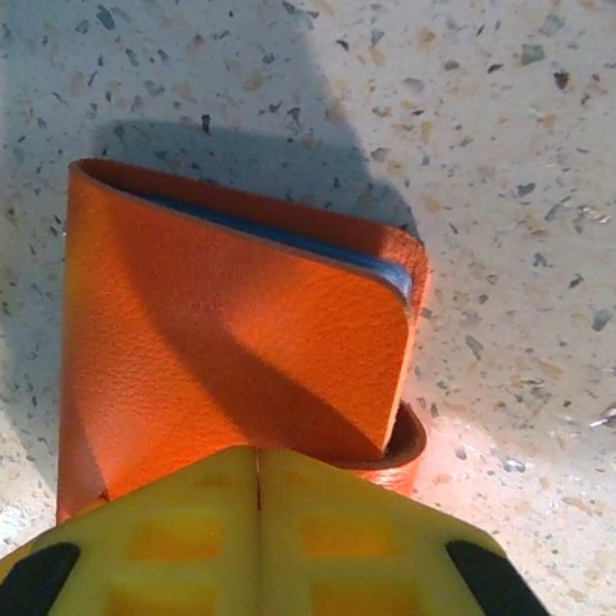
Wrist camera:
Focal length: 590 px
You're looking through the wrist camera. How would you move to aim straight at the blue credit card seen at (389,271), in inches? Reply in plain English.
0.8 inches to the right and 1.1 inches up should do it.
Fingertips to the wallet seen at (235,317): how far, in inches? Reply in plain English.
Approximately 1.0 inches.
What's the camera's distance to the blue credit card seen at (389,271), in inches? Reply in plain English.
I'd estimate 3.9 inches.
